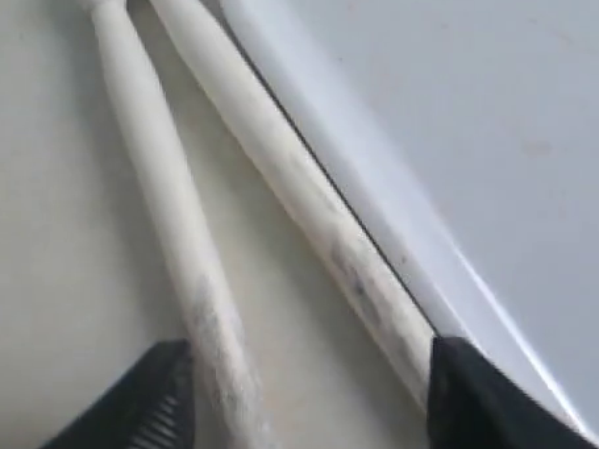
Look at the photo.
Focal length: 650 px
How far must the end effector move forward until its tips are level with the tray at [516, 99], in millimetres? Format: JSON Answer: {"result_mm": 71}
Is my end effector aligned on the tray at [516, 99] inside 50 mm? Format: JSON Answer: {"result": false}
